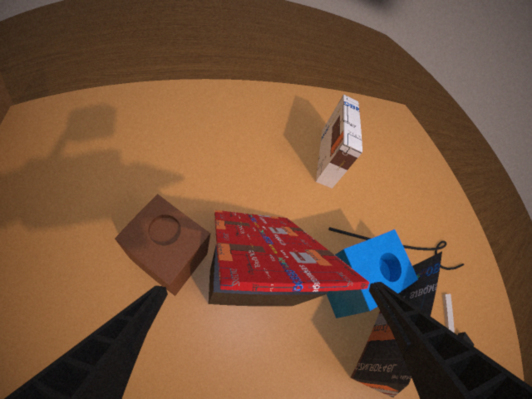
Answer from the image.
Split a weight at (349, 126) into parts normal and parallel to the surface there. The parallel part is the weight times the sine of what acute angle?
0 deg
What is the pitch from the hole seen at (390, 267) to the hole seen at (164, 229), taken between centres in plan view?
0.23 m
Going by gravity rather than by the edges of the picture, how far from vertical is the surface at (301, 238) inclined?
40 deg
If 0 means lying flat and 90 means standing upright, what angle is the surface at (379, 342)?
90 deg
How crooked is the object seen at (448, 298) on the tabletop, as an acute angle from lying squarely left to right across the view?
85 deg
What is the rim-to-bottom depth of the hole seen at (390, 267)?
0.02 m
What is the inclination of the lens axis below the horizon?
55 deg
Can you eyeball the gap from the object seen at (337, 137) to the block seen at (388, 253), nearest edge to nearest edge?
0.10 m
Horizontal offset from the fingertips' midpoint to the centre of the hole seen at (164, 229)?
0.09 m
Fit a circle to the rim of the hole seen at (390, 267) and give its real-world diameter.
0.03 m
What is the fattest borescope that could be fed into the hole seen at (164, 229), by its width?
0.03 m
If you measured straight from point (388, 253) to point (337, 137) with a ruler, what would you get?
0.16 m
